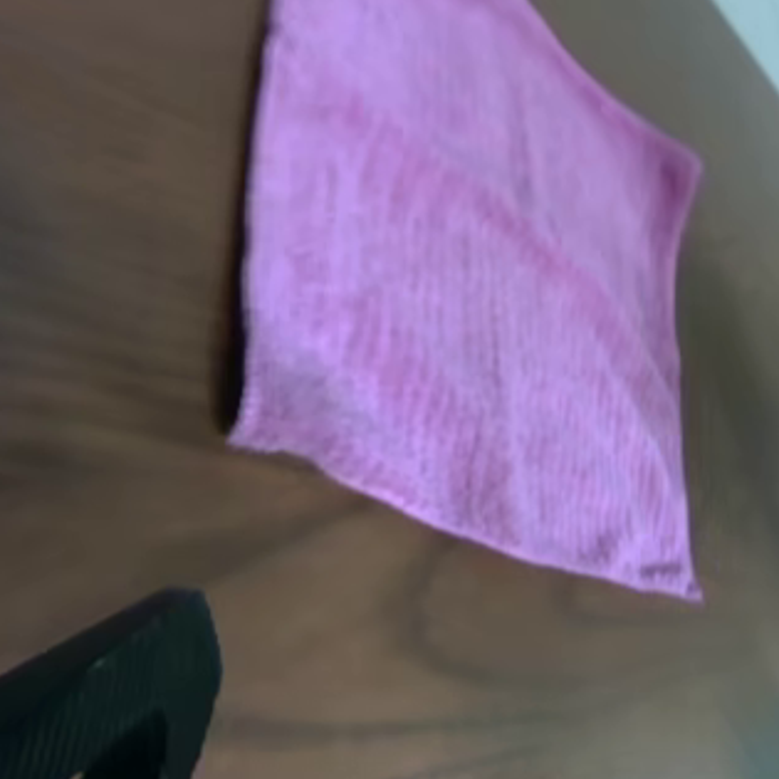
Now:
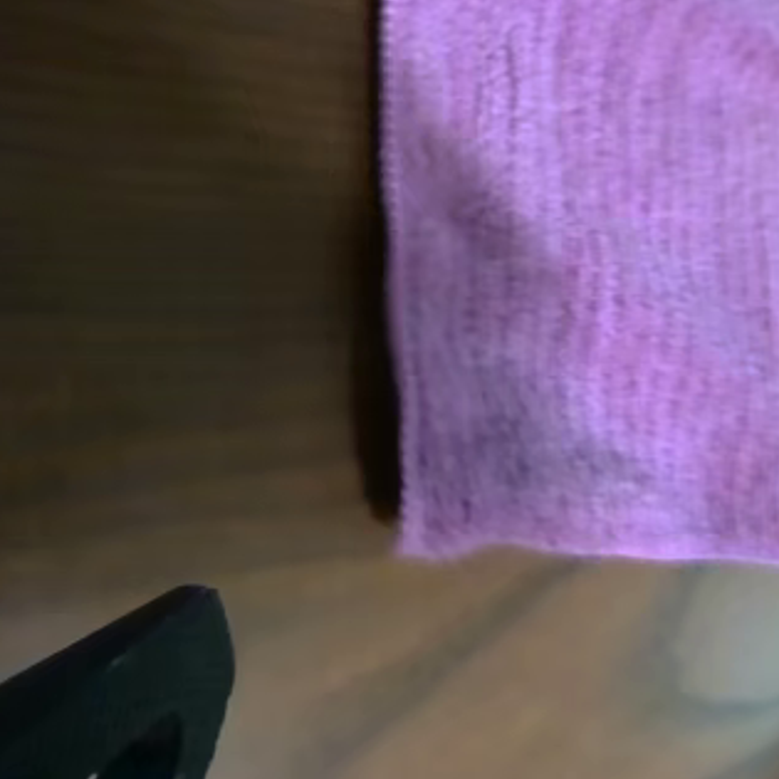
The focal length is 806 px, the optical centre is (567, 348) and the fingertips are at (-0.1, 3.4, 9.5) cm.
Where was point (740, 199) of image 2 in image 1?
[480, 300]
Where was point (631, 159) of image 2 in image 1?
[406, 253]
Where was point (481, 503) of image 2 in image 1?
[295, 409]
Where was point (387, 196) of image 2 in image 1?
[249, 219]
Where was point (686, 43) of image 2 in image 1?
[445, 193]
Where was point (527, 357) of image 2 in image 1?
[329, 353]
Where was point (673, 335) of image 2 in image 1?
[430, 367]
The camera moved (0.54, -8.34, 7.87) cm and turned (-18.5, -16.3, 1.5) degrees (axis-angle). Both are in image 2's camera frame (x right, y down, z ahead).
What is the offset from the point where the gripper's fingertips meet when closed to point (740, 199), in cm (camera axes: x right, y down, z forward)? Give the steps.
In image 1: (480, 300)
Lens distortion: small
Without the rotation = (480, 300) rotated by (18.5, 16.3, -1.5) degrees = (710, 19)
Disparity in y = 19 - 199 = -180 px
Pixels from centre = 19 - 348 = -329 px
Depth = (focal length · move down - pixels from centre · move ahead) / disparity = (806 · (-8.34) - (-329) · 7.87) / (-180) = (-6722.04 - (-2589.23)) / (-180) = -4132.81 / (-180) = 23.0 cm
Right of the camera = (x - centre x) · depth / focal length = (740 - 567) · 23.0 / 806 = 4.9 cm
Down from the camera = (y - centre y) · depth / focal length = (199 - 348) · 23.0 / 806 = -4.3 cm
From the fingertips = (right, down, depth) - fingertips = (4.9, -4.3, 23.0) - (-0.1, 3.4, 9.5) = (5.0, -7.7, 13.5) cm
If I closed now, would that point be between the fingertips? no
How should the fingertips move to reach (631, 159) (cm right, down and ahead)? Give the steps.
In image 1: (406, 253)
Lens distortion: small
Without the rotation = (406, 253) rotated by (18.5, 16.3, -1.5) degrees = (629, -27)
Disparity in y = -27 - 159 = -186 px
Pixels from centre = -27 - 348 = -375 px
Depth = (focal length · move down - pixels from centre · move ahead) / disparity = (806 · (-8.34) - (-375) · 7.87) / (-186) = (-6722.04 - (-2951.25)) / (-186) = -3770.79 / (-186) = 20.3 cm
Right of the camera = (x - centre x) · depth / focal length = (631 - 567) · 20.3 / 806 = 1.6 cm
Down from the camera = (y - centre y) · depth / focal length = (159 - 348) · 20.3 / 806 = -4.8 cm
From the fingertips = (right, down, depth) - fingertips = (1.6, -4.8, 20.3) - (-0.1, 3.4, 9.5) = (1.7, -8.2, 10.8) cm
If I closed now, would that point be between the fingertips? no
